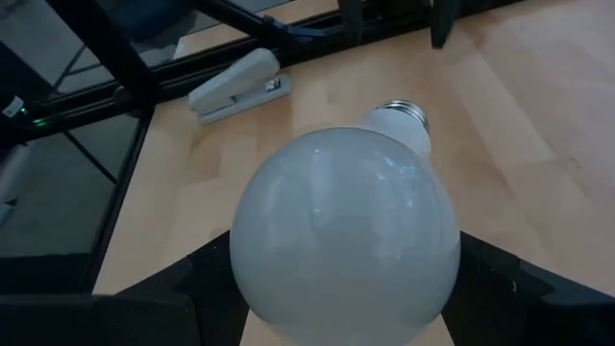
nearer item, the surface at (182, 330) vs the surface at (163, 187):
surface at (182, 330)
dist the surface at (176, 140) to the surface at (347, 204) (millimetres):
368
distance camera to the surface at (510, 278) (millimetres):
65
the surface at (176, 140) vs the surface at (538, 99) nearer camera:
surface at (538, 99)
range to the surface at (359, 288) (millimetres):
67
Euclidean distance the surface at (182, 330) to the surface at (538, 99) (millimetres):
341
